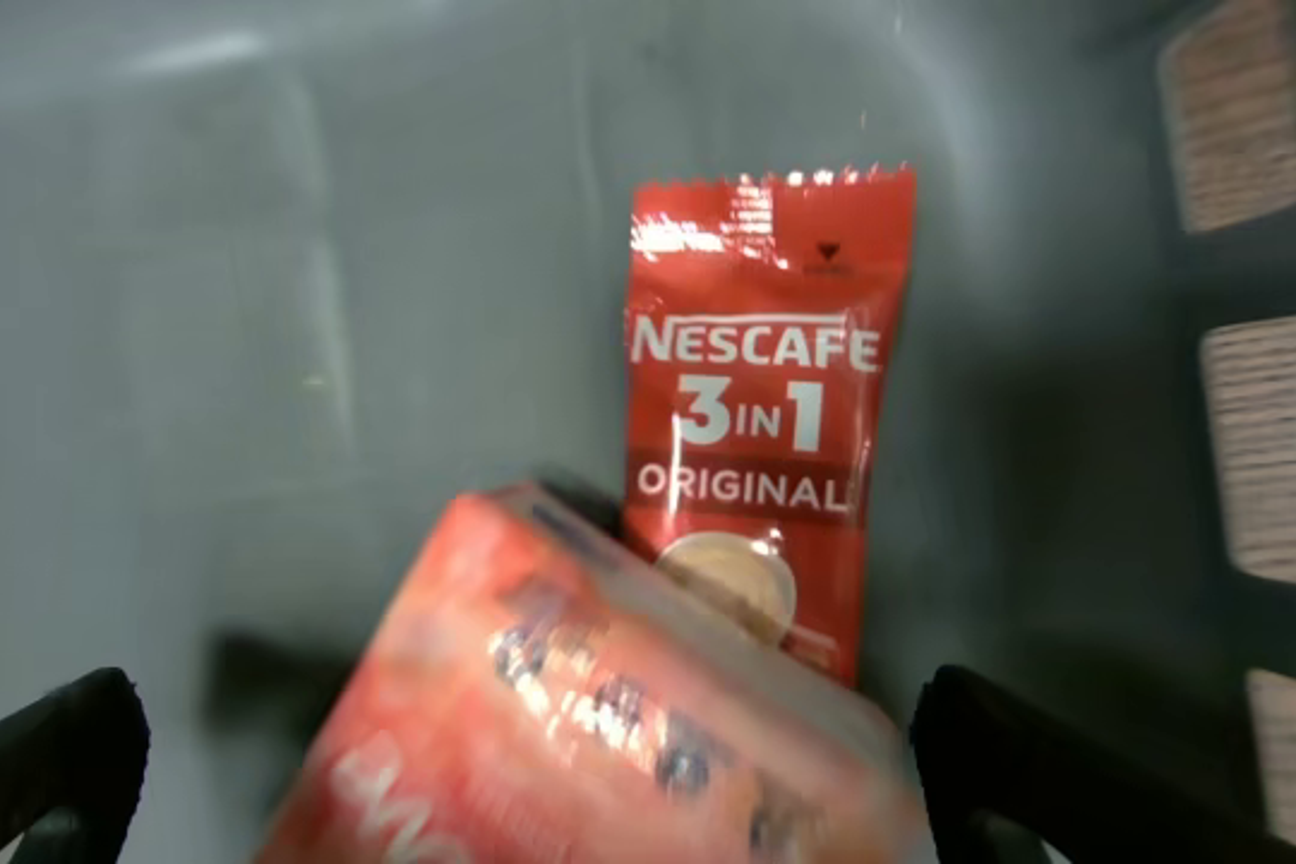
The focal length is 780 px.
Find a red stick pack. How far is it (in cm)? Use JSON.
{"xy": [769, 255], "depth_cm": 10.3}
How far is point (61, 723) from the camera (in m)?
0.079
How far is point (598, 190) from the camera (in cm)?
10.8
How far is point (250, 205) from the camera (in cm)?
11.6
